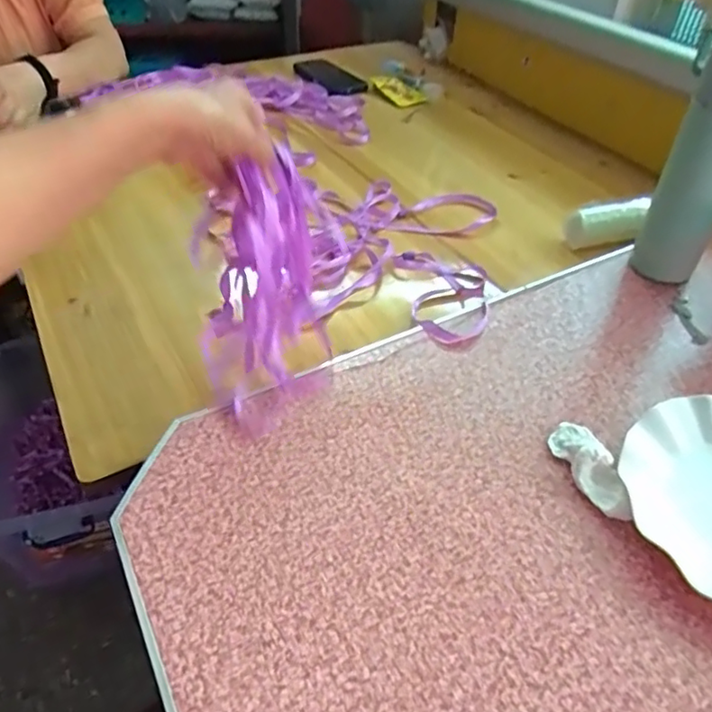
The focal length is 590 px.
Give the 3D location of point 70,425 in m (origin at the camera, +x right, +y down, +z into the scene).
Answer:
(-0.249, 0.061, 0.514)

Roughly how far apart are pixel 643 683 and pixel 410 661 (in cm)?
13.9

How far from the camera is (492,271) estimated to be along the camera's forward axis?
0.695 metres

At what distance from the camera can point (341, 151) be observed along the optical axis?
90.1 centimetres

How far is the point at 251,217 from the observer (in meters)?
0.496

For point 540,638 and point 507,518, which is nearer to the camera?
point 540,638

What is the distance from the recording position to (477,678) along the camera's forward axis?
0.354 meters

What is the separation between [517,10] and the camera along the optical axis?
948 millimetres

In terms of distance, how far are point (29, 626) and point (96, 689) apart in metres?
0.178

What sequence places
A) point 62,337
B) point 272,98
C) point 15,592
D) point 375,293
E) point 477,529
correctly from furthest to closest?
point 15,592 > point 272,98 > point 375,293 > point 62,337 > point 477,529

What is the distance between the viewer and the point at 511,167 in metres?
0.861

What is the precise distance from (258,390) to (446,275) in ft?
0.924

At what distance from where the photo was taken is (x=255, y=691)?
347mm

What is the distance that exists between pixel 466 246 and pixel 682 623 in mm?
464

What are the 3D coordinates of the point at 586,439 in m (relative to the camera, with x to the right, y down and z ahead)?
(0.180, 0.065, 0.461)

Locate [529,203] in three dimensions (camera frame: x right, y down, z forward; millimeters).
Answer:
(237, -208, 804)

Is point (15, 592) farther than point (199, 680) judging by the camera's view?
Yes

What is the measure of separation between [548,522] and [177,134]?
15.06 inches

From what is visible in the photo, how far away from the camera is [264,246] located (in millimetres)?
515

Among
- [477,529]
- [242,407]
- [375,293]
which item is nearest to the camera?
[477,529]

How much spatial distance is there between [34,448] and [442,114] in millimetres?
1026

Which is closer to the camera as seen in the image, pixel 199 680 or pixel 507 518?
pixel 199 680

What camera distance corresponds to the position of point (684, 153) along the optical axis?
552 mm
